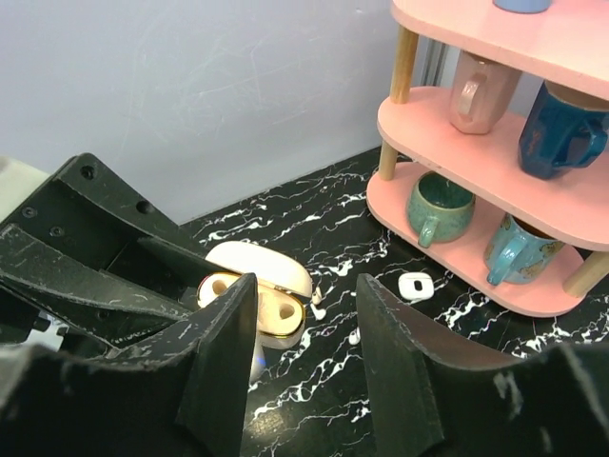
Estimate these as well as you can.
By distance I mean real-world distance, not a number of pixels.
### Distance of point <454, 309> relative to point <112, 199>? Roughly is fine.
52 cm

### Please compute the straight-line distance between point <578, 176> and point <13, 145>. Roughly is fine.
77 cm

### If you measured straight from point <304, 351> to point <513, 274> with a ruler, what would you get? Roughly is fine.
33 cm

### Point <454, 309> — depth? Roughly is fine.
58 cm

